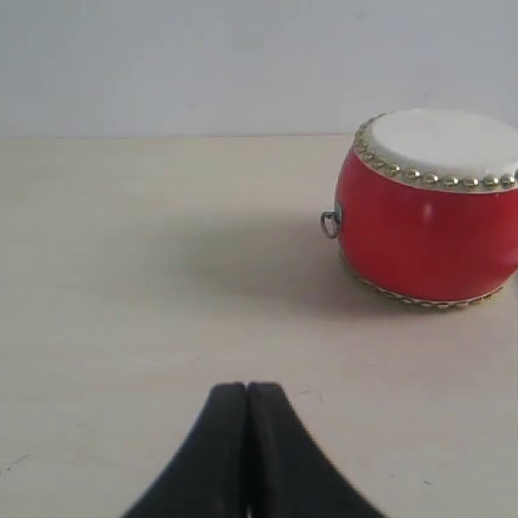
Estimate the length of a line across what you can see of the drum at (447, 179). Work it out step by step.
True span ≈ 14.0 cm
Edge pixels: (399, 298), (474, 114)
Span in the image = √((474 - 399)² + (298 - 114)²) = 199 px
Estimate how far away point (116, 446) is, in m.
0.322
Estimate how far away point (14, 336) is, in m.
0.391
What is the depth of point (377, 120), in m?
0.426
